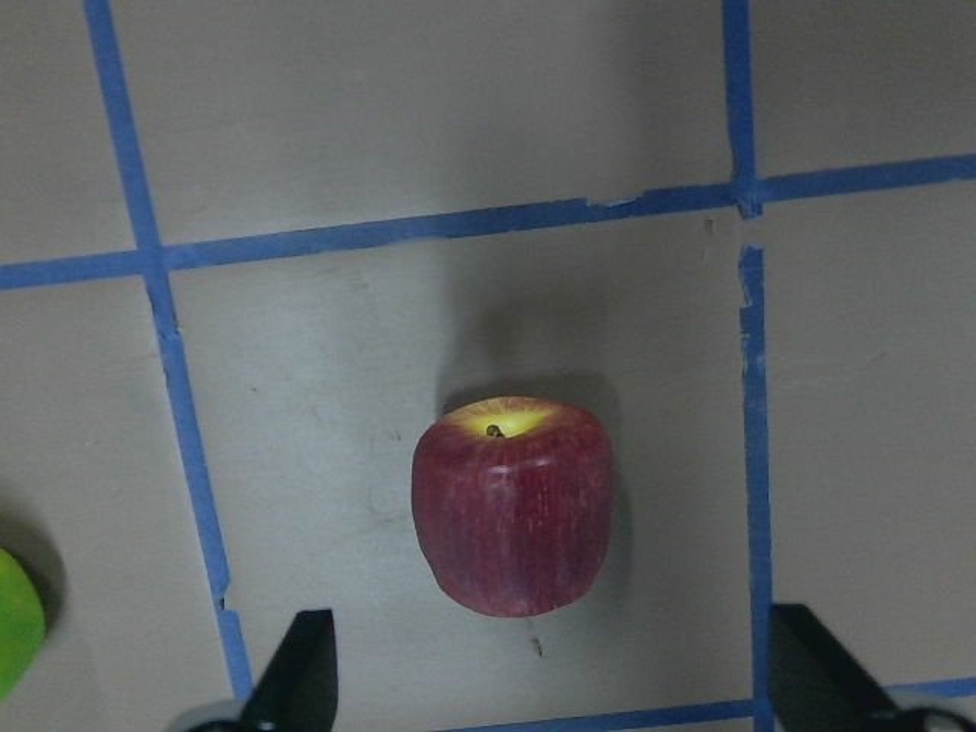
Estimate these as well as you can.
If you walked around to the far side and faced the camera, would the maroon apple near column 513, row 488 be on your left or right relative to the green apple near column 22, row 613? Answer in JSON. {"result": "left"}
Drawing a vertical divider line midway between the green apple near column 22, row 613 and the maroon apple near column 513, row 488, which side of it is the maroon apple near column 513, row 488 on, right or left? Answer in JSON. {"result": "right"}
